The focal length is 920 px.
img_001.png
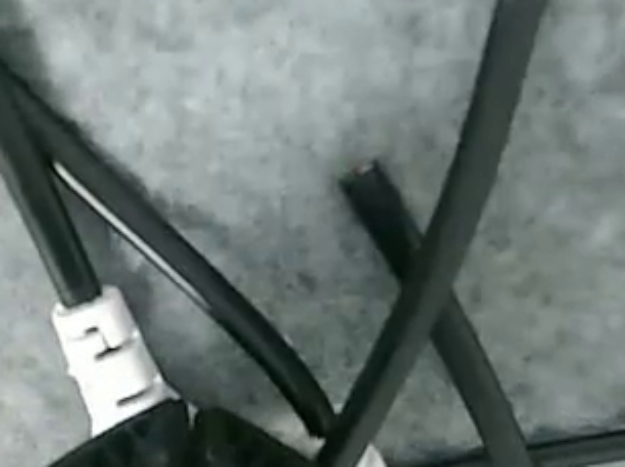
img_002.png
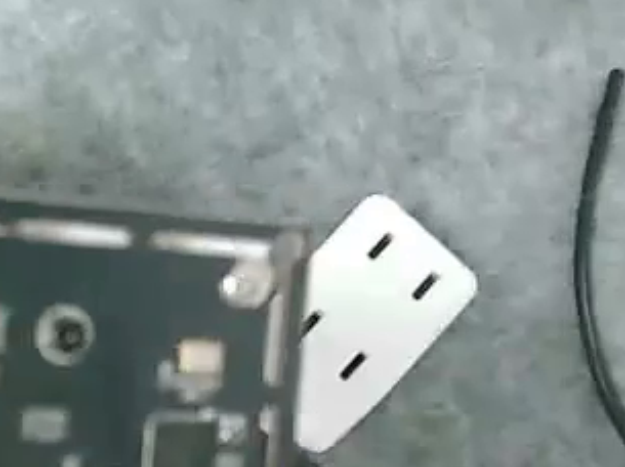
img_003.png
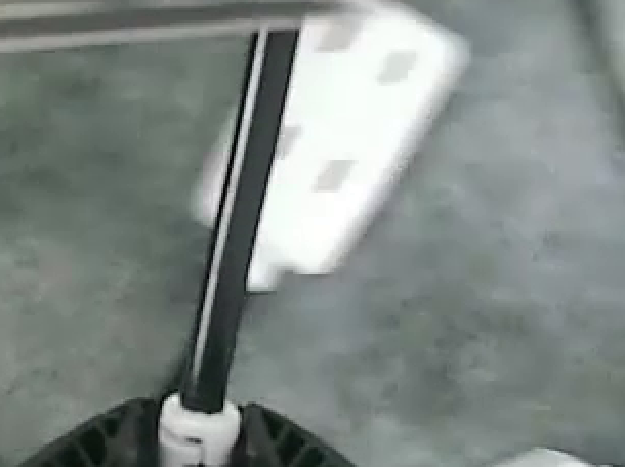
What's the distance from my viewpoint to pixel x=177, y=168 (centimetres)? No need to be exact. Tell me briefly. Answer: 19cm or so.
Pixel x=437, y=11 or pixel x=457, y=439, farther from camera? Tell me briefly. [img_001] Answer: Farther: pixel x=457, y=439
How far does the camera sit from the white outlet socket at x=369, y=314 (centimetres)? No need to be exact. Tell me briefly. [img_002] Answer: 19cm or so.
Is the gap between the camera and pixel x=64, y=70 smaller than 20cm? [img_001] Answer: yes
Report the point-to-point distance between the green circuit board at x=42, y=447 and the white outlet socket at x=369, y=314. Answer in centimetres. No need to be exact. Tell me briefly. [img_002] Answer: Approximately 11cm.
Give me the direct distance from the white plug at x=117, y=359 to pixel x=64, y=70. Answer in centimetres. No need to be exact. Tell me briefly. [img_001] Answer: Roughly 4cm.
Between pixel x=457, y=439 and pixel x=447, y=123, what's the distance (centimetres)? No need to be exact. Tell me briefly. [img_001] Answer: Around 5cm, point to point.
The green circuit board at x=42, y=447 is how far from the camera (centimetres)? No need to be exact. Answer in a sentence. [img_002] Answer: I'd say 8cm.
